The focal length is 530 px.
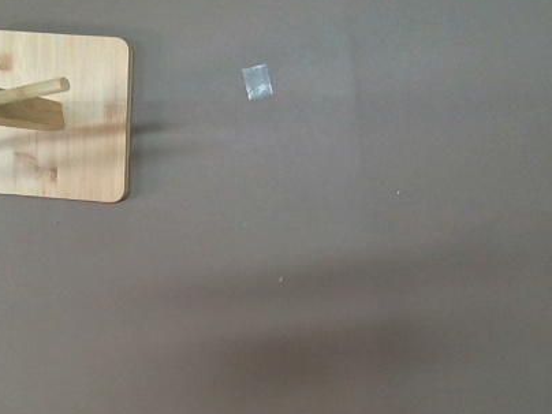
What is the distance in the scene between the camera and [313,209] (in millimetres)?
533

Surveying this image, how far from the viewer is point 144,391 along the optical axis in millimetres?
559

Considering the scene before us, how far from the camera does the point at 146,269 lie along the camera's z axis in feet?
1.801

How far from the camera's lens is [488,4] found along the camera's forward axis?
508 millimetres

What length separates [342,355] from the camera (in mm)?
541

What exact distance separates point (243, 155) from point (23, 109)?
20.2cm

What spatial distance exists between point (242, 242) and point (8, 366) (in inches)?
11.72

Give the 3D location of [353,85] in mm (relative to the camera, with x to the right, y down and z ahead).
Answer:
(74, -116, 522)

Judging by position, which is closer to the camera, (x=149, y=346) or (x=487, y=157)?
(x=487, y=157)

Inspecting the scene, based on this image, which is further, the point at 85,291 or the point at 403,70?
the point at 85,291

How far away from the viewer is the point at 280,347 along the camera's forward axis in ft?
1.789

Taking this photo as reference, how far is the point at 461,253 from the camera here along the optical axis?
0.526m

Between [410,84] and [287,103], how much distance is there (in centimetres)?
11.9

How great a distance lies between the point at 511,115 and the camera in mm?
514

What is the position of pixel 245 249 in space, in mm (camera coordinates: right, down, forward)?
(-31, 44, 540)

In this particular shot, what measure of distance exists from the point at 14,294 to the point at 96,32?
11.32 inches

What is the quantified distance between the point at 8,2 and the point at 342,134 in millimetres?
357

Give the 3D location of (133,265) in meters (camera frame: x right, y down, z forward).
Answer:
(-0.149, 0.062, 0.549)

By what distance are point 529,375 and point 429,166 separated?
23.8 centimetres

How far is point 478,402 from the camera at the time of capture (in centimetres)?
53.5
